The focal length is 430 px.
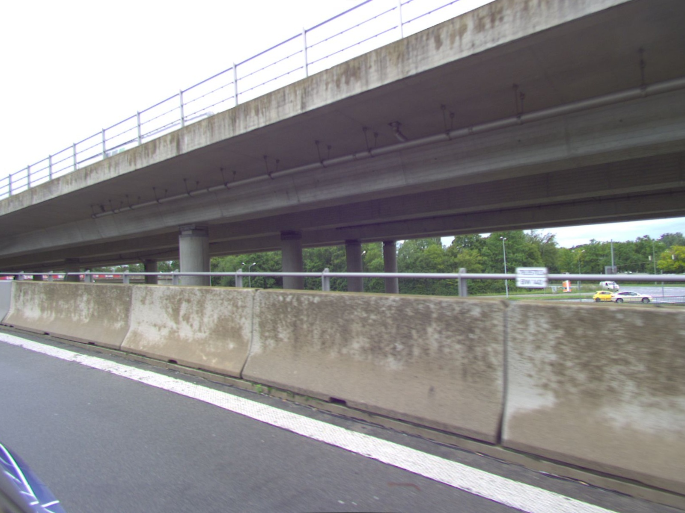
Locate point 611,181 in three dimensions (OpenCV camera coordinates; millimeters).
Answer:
(9401, -2567, 14681)

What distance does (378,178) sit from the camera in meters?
11.9

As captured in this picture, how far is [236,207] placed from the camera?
15629 mm

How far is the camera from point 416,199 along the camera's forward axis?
19368 millimetres

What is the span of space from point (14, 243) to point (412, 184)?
29.4 meters

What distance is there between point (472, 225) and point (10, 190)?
24.0m

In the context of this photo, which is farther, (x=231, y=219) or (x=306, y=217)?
(x=306, y=217)

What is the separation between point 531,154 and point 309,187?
659 centimetres

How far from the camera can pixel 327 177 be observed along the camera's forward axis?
1292 cm

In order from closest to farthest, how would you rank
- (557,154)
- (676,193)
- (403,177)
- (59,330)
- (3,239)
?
(59,330), (557,154), (403,177), (676,193), (3,239)

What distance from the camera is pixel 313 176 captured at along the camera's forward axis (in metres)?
13.2

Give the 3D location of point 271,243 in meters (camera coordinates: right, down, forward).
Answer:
(-5.99, -1.09, 36.38)

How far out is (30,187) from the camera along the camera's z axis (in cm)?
1881

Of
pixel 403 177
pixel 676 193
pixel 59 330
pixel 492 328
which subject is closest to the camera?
pixel 59 330

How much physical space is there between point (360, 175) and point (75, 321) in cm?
767

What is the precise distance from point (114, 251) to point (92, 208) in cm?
1915

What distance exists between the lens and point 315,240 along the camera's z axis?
33.5 m

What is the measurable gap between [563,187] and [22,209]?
22056 mm

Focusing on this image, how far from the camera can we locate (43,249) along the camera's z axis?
26700 mm

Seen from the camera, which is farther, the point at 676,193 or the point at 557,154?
the point at 676,193

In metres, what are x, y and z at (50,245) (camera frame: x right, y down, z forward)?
(-17.32, -0.65, 25.89)

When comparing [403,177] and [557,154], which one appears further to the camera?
[403,177]

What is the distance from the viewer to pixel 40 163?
18.1 m
